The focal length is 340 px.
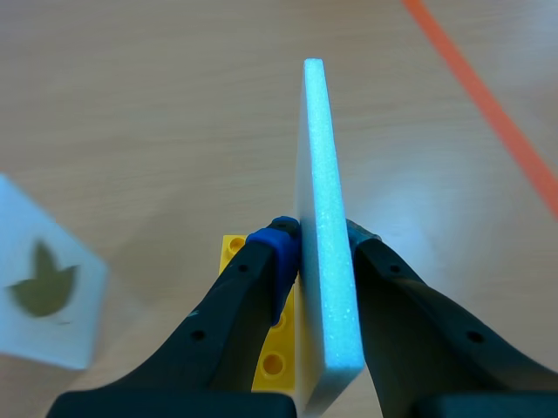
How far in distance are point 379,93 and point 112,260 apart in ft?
0.79

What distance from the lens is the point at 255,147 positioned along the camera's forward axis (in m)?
0.26

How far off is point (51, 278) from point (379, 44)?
1.059ft

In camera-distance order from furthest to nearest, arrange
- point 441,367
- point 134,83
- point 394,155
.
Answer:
point 134,83
point 394,155
point 441,367

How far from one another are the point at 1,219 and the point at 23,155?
172 millimetres

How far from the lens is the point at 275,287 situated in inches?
4.44

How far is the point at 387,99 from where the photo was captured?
28.4cm

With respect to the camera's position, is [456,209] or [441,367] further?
[456,209]

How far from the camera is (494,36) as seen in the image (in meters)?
0.33

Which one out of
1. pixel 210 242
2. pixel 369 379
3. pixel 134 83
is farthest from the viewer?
pixel 134 83

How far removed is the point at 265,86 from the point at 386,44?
0.13 metres

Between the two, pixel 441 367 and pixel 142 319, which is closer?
pixel 441 367

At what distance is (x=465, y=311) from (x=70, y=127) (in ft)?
1.00

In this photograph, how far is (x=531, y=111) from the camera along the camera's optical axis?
0.28 metres

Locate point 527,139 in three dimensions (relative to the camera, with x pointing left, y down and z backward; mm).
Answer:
(-188, -59, -259)

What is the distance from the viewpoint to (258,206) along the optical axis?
9.13 inches

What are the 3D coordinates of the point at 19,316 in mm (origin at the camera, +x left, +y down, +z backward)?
(106, 41, -137)

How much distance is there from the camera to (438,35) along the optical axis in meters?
0.33

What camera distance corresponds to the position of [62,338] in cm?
16.5

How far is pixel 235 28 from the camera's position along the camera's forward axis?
340mm

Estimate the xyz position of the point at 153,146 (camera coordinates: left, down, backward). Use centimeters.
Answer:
(9.8, -5.3, -26.1)

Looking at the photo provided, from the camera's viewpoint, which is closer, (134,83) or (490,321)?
(490,321)

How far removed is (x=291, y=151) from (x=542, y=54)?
26.0cm
